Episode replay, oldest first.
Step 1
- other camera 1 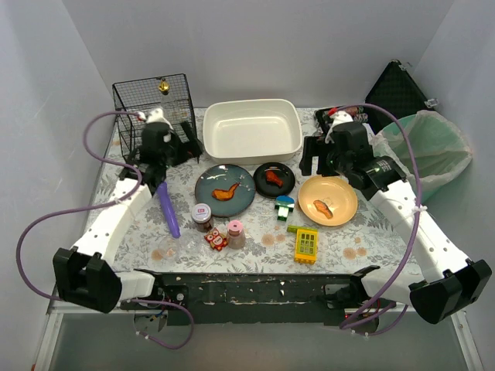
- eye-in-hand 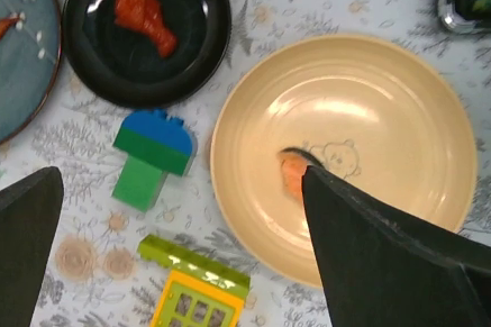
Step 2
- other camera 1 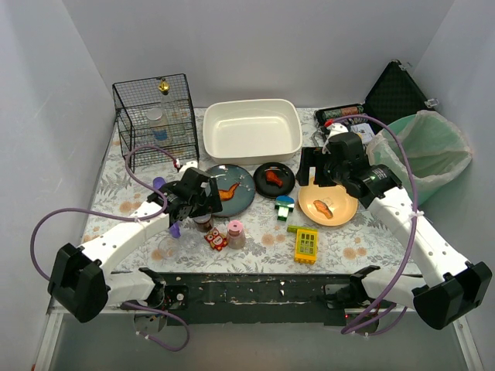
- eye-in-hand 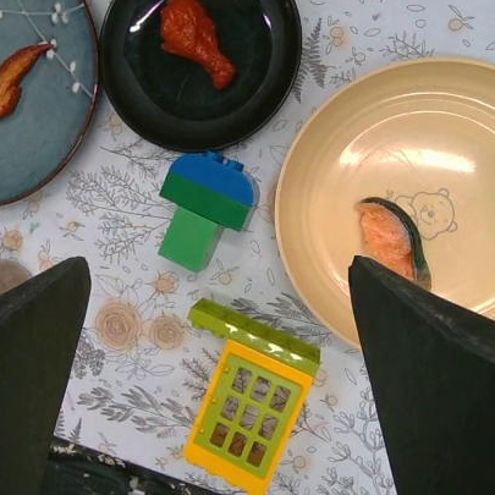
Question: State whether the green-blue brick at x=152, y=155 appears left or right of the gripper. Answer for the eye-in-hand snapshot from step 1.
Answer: Left.

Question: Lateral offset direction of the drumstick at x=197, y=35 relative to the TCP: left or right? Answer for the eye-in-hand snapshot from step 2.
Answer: Left.

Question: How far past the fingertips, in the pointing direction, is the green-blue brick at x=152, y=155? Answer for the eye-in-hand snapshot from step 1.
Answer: 12.9 cm.

